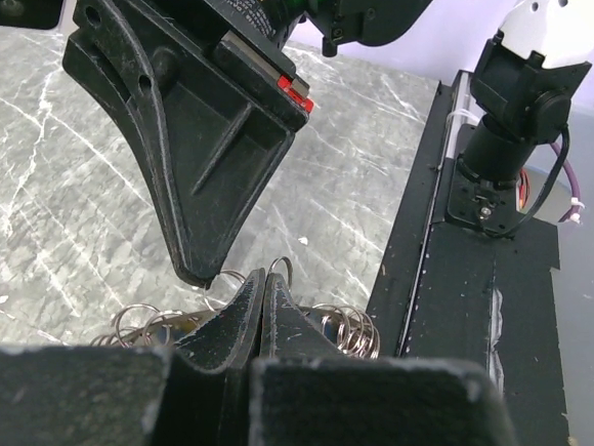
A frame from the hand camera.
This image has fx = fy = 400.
Would you say the spot at pixel (129, 288) or the spot at pixel (252, 40) is farther from the camera? Answer: the spot at pixel (129, 288)
In this picture, how far from the camera is the spot at pixel (14, 149), in centimetres? Say it as you would aloud. Answer: forty-one centimetres
depth check: the spot at pixel (230, 359) vs the spot at pixel (109, 223), which is farther Answer: the spot at pixel (109, 223)
Please tell me the depth of the spot at pixel (398, 124) as seen from the camera. Answer in centimetres. Say it as you would aloud. Answer: fifty-four centimetres
Please give distance of the spot at pixel (252, 40) from the spot at pixel (130, 286). Answer in centimetres. Say it as you would aloud. Answer: twenty-two centimetres
the depth at the spot at pixel (130, 286), in centimetres? Say it as you would aloud. Answer: thirty-one centimetres
Please determine how far apart the spot at pixel (129, 288) and the spot at pixel (109, 223) are. Answer in centimetres. Say it as you would aloud. Answer: eight centimetres
